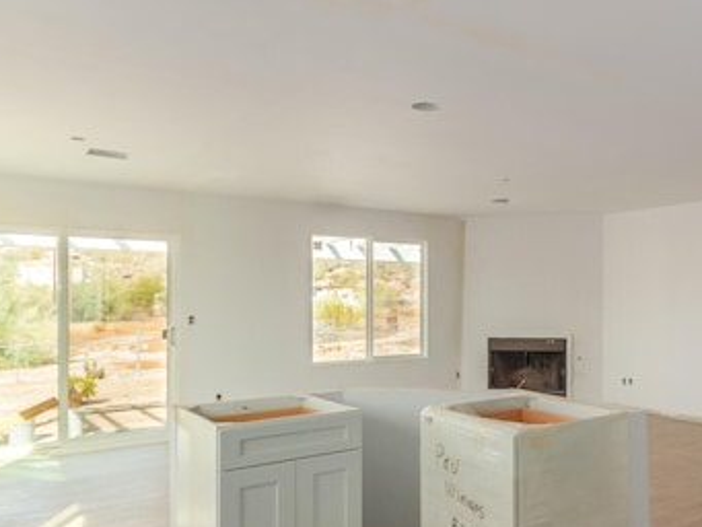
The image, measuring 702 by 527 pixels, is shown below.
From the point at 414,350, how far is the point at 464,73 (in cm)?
523

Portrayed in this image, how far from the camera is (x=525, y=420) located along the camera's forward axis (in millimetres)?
2705

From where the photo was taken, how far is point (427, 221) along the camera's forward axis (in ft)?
25.2

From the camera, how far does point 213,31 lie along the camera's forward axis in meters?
2.55

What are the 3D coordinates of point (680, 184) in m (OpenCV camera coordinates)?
(3.05, -0.74, 5.16)

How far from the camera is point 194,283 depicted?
6417 mm

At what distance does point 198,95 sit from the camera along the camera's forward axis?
336 centimetres

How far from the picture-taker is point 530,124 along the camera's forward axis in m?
3.58

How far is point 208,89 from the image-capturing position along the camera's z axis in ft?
10.7

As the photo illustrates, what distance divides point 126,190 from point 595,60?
4819 mm

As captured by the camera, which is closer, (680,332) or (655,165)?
(655,165)

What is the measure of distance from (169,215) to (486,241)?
3757 millimetres

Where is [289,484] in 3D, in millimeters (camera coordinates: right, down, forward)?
(-241, 930, 2548)

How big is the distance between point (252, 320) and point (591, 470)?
15.8ft

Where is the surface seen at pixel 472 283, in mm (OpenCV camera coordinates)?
(1631, 262, 7757)

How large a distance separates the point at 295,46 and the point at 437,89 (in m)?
0.78

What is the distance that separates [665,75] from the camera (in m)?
2.67

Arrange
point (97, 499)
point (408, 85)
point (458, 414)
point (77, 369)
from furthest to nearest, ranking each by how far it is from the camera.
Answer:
point (77, 369)
point (97, 499)
point (408, 85)
point (458, 414)

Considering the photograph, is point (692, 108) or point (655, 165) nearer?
point (692, 108)

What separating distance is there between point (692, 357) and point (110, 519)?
18.7 feet

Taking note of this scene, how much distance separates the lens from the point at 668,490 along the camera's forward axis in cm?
394

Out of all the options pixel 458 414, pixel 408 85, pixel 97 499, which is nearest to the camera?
pixel 458 414

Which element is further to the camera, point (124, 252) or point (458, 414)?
point (124, 252)
